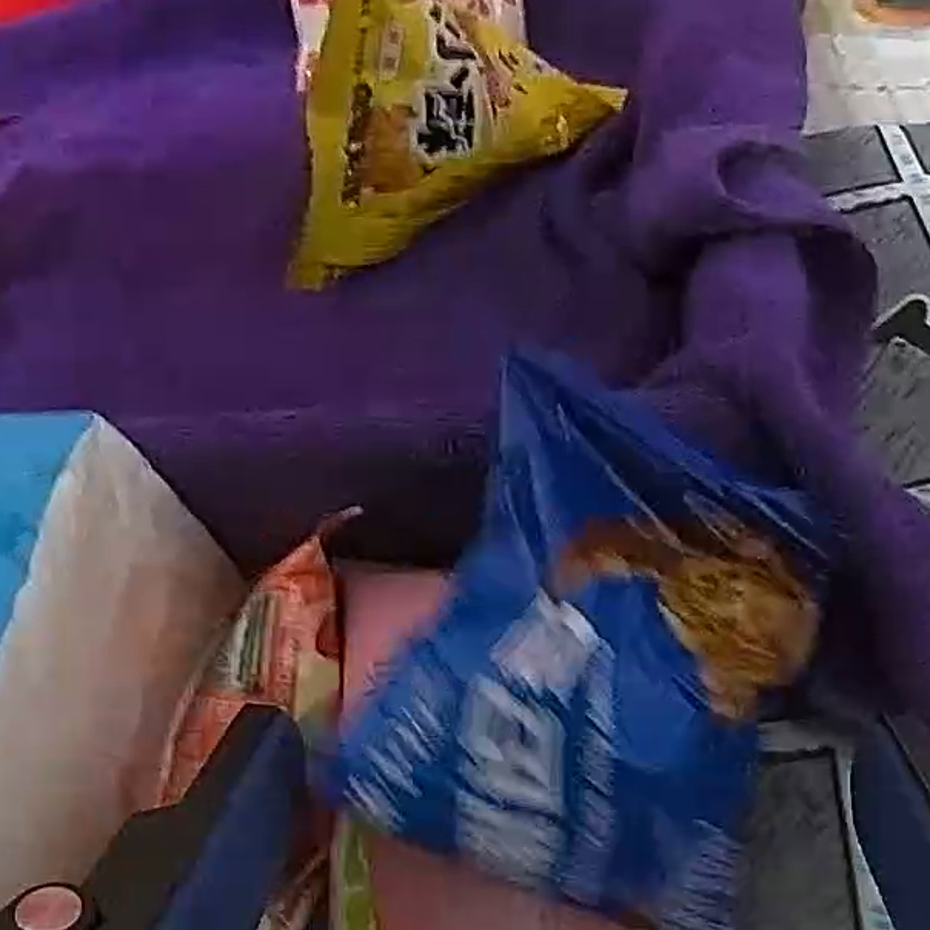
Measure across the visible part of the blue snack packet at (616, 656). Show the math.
True size: about 5.7 cm
Edge pixels: (514, 881), (708, 456)
Size in pixels = sqrt((708 - 514)^2 + (881 - 456)^2) = 467 px
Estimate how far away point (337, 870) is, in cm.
11.8
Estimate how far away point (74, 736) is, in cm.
10.0
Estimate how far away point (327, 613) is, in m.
0.127
